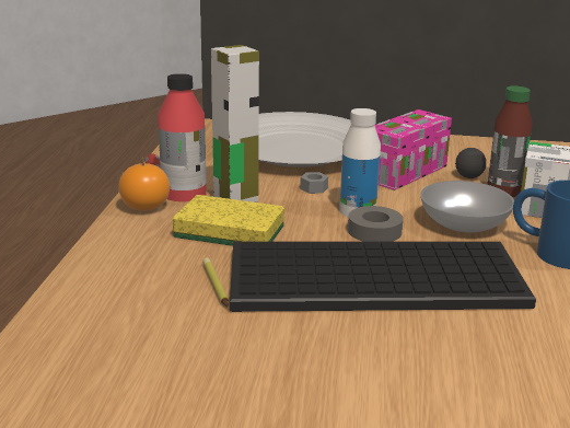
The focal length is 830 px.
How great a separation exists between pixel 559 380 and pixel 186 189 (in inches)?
20.56

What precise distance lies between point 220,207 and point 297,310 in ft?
0.69

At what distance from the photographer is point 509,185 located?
1.07 meters

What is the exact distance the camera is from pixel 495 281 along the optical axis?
2.704 ft

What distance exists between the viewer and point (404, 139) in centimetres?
106.9

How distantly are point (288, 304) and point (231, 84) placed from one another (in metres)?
0.30

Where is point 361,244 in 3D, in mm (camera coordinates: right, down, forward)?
(83, 33, 897)

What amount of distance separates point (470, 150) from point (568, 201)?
0.886 ft

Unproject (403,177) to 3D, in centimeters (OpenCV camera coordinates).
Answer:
(15.7, -4.8, 109.5)

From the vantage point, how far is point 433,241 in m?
0.95

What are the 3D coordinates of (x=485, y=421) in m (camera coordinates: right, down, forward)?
(0.159, 0.165, 0.645)

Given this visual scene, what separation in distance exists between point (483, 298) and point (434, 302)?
0.05 metres

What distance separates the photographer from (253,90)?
0.98m

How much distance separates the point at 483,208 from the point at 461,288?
23.2cm

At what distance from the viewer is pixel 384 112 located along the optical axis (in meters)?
1.52

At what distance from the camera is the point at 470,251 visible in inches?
34.90

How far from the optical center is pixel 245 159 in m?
1.01

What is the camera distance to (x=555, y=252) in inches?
34.97
